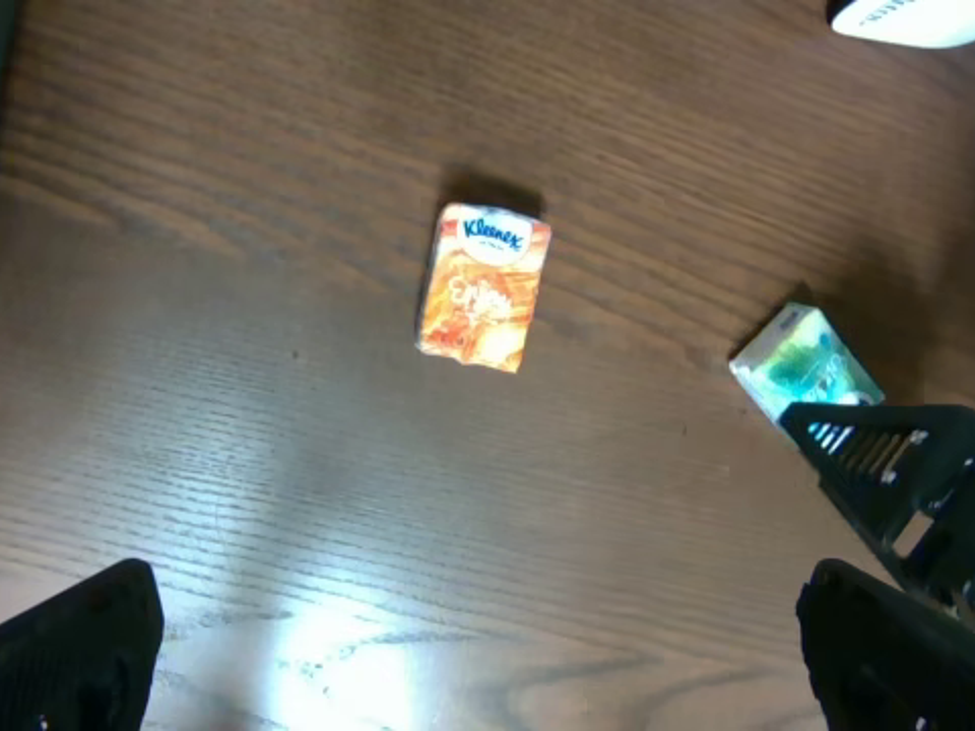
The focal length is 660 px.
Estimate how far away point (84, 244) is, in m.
0.305
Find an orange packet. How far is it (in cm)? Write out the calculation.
Pixel: (494, 242)
Edge pixels: (463, 362), (499, 208)
Size in pixels = √((499 − 463)² + (362 − 208)²) = 158 px
Physical size ≈ 7.5 cm
Distance from the camera = focal length × physical size ÷ size in pixels = 660 × 7.5 ÷ 158 = 31.3 cm
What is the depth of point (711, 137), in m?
0.355
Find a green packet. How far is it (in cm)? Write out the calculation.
Pixel: (797, 364)
Edge pixels: (762, 408), (844, 345)
Size in pixels = √((844 − 762)² + (408 − 345)²) = 103 px
Physical size ≈ 5.6 cm
Distance from the camera = focal length × physical size ÷ size in pixels = 660 × 5.6 ÷ 103 = 35.9 cm
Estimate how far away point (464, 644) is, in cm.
38.1
